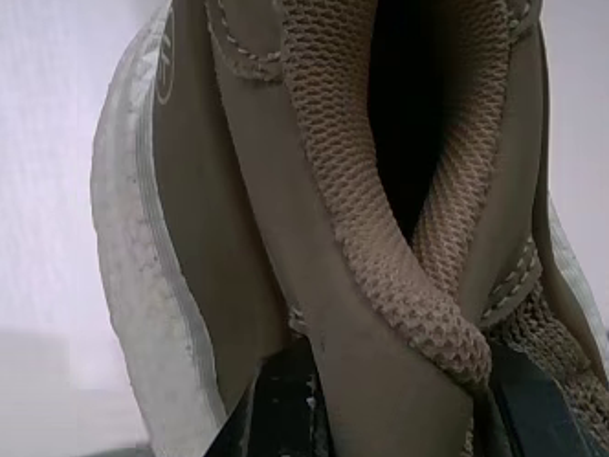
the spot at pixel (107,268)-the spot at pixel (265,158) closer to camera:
spot at pixel (265,158)
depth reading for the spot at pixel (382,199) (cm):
8
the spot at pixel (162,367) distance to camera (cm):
12
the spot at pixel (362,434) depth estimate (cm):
7
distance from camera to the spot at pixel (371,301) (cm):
7
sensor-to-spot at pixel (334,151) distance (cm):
7
